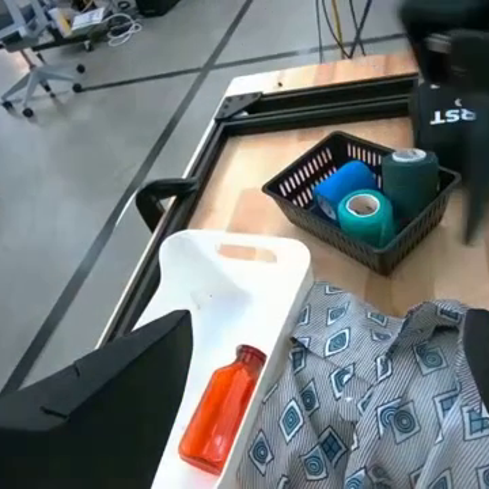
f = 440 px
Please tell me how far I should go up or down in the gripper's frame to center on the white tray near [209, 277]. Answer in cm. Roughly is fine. For the arm to point straight at the white tray near [209, 277], its up/down shift in the end effector's frame is 11 cm down.
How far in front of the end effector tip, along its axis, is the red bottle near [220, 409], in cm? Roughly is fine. Estimated 15 cm.
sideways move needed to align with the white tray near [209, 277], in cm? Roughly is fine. Should be 9 cm to the left.
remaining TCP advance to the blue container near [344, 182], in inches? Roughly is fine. 13 in forward.
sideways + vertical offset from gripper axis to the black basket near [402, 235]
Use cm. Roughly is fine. To line the gripper up with the black basket near [402, 235] in its own frame, it should move 8 cm to the right and 6 cm down.
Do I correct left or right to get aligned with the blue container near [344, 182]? Hmm, right.
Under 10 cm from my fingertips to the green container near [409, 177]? no
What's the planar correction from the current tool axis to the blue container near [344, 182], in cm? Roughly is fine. Shift 4 cm to the right and 3 cm down.
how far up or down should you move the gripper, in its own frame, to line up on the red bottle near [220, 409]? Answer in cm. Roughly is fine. For the arm to point straight at the red bottle near [220, 409], its up/down shift in gripper coordinates is 15 cm down.
